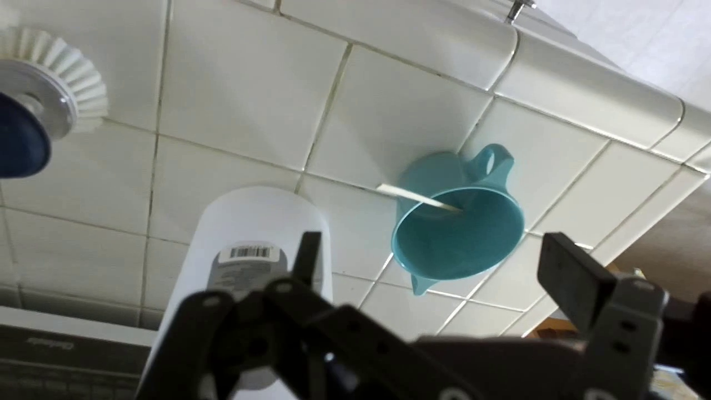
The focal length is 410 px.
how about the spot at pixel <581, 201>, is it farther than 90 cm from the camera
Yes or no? No.
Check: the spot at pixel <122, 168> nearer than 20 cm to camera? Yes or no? No.
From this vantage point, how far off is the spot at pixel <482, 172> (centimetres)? 27.8 cm.
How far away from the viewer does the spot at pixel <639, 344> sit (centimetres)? 8.5 cm.
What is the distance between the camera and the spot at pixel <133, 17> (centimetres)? 25.3 cm.
